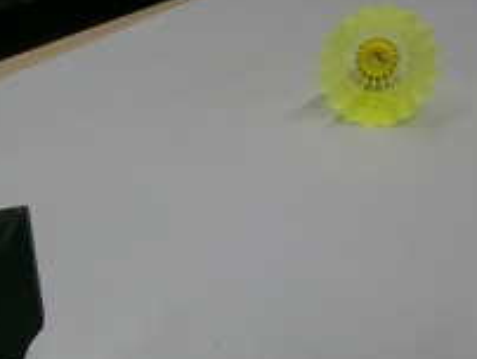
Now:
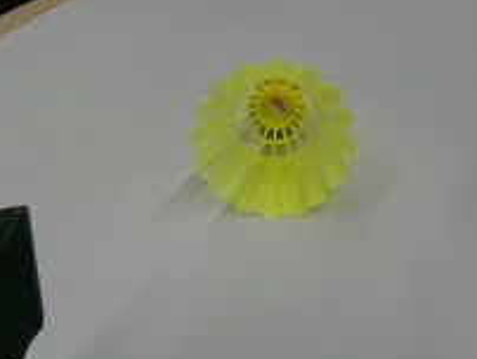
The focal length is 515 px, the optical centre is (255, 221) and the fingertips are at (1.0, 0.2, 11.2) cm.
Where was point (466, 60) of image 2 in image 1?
out of view
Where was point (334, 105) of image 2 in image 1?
[425, 44]
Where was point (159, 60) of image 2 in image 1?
[276, 35]
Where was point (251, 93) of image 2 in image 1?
[360, 42]
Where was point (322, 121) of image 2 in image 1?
[413, 61]
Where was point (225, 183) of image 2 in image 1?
[337, 101]
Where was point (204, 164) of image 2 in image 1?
[325, 82]
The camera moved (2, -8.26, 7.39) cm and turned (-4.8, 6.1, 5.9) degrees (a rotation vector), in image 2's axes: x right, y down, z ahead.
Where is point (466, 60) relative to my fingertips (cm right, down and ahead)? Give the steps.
In image 1: out of view, so can't triangulate
Estimated depth: about 31.1 cm
Right of the camera: about 12.9 cm
Down from the camera: about -9.8 cm
From the fingertips = (right, down, depth) - fingertips = (12.9, -9.8, 31.1) - (1.0, 0.2, 11.2) = (11.9, -10.0, 19.9) cm
Would the fingertips close on that exact spot? no
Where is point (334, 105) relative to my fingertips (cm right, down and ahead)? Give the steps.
In image 1: (425, 44)
Lens distortion: small
Without the rotation = (425, 44) rotated by (4.8, -6.1, -5.9) degrees = (350, -14)
Parallax in y = -14 - 105 = -119 px
Pixels from centre = -14 - 221 = -235 px
Depth = (focal length * move down - pixels from centre * move ahead) / parallax = (515 * (-8.26) - (-235) * 7.39) / (-119) = (-4253.9 - (-1736.65)) / (-119) = -2517.25 / (-119) = 21.2 cm
Right of the camera = (x - centre x) * depth / focal length = (334 - 255) * 21.2 / 515 = 3.3 cm
Down from the camera = (y - centre y) * depth / focal length = (105 - 221) * 21.2 / 515 = -4.8 cm
From the fingertips = (right, down, depth) - fingertips = (3.3, -4.8, 21.2) - (1.0, 0.2, 11.2) = (2.3, -5.0, 10.0) cm
Would the fingertips close on that exact spot? no
